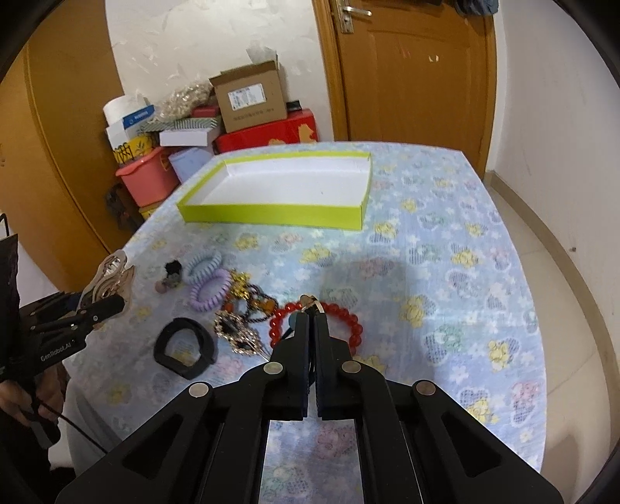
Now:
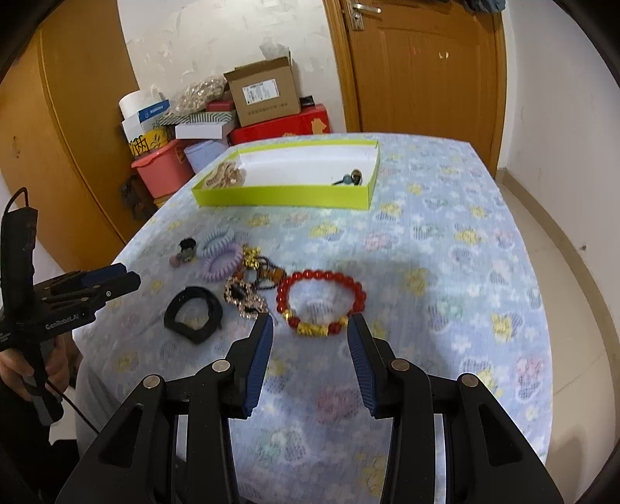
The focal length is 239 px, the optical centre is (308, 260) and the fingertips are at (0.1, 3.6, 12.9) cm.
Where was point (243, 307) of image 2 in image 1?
[235, 342]
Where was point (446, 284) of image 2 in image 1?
[444, 313]
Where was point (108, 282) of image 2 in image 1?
[94, 306]
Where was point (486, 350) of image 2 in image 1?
[483, 379]
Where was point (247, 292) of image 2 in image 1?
[238, 326]
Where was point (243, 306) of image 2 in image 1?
[235, 341]
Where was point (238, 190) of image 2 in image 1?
[225, 206]
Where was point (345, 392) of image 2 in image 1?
[344, 428]
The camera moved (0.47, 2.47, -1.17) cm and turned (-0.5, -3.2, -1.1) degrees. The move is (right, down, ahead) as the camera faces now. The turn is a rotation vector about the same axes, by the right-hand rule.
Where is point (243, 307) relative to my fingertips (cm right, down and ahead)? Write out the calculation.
In image 1: (235, 342)
Lens distortion: too large to triangulate
Depth by eye ≈ 19.8 cm
Right of the camera ≈ -5.6 cm
Down from the camera ≈ 4.0 cm
From the fingertips = (right, down, depth) − fingertips = (-5.6, 4.0, 19.8) − (0.1, 3.6, 12.9) = (-5.7, 0.4, 6.9) cm
Between the fingers? no
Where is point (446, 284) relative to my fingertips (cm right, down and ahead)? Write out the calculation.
In image 1: (444, 313)
Lens distortion: too large to triangulate
Depth by eye ≈ 18.3 cm
Right of the camera ≈ 12.1 cm
Down from the camera ≈ 2.1 cm
From the fingertips = (right, down, depth) − fingertips = (12.1, 2.1, 18.3) − (0.1, 3.6, 12.9) = (12.0, -1.5, 5.4) cm
Between the fingers? no
